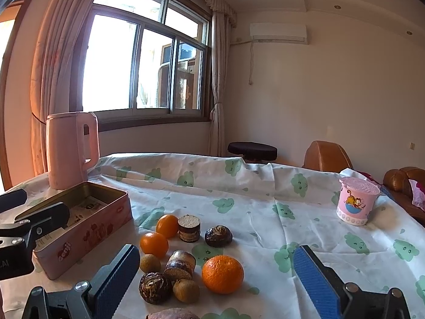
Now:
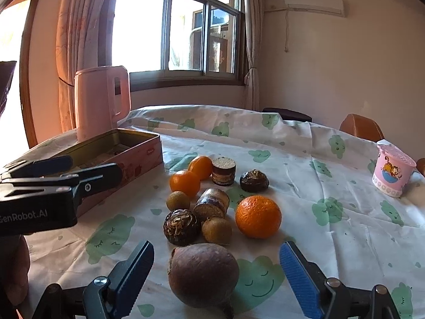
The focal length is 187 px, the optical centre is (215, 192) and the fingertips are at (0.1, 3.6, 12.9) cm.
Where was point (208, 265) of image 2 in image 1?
out of view
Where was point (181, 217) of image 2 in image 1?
[153, 281]
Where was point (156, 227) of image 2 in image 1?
[133, 287]
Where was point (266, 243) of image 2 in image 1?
[231, 296]
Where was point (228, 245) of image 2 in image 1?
[197, 303]
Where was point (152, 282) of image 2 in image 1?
out of view
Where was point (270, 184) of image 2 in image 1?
[234, 237]
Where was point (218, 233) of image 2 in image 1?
[187, 294]
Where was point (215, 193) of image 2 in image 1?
[182, 256]
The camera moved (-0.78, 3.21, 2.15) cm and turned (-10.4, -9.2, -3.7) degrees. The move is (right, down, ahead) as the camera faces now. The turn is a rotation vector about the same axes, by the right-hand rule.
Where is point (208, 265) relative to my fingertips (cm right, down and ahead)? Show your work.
Match in image 1: out of view, so can't triangulate
Depth by eye ≈ 9.7 cm
Right of the camera ≈ -0.4 cm
Down from the camera ≈ 4.0 cm
From the fingertips = (right, down, depth) - fingertips = (-0.4, 4.0, 9.7) - (0.1, 3.6, 12.9) = (-0.5, 0.4, -3.2) cm
Would the fingertips close on that exact spot? maybe
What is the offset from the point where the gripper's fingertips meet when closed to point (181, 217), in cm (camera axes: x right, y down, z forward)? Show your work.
Match in image 1: (153, 281)
Lens distortion: too large to triangulate
Depth by eye ≈ 17.1 cm
Right of the camera = (x - centre x) · depth / focal length = (181 - 215) · 17.1 / 187 = -3.1 cm
Down from the camera = (y - centre y) · depth / focal length = (217 - 192) · 17.1 / 187 = 2.3 cm
From the fingertips = (right, down, depth) - fingertips = (-3.1, 2.3, 17.1) - (0.1, 3.6, 12.9) = (-3.2, -1.3, 4.2) cm
Would the fingertips close on that exact spot? no
